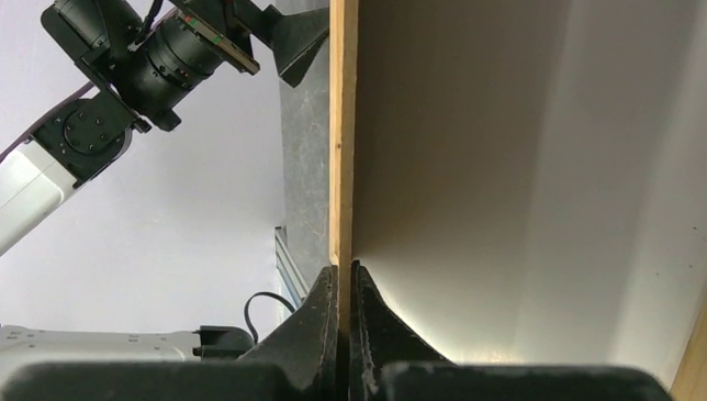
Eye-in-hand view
checking depth order, the point at (580, 296) or the point at (14, 201) nearer the camera? Going with the point at (580, 296).
How much distance separates the camera from the point at (115, 126)? Roughly is fine. It's about 42 centimeters away.
What's the depth of the point at (633, 291) in this frame? Roughly is fine. It's about 16 centimeters away.
In this image, is the point at (596, 7) over 40 centimeters away from the camera? nope
